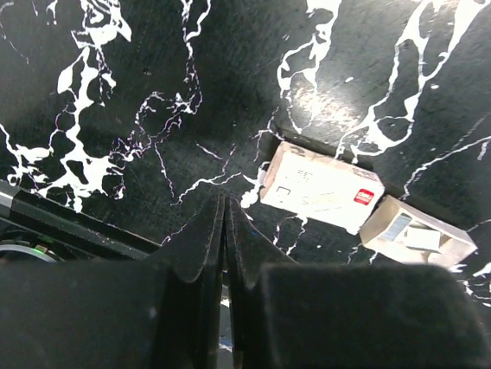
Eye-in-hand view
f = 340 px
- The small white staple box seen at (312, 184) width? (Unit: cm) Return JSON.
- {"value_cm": 3.2}
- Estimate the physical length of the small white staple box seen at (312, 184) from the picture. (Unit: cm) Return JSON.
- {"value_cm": 5.6}
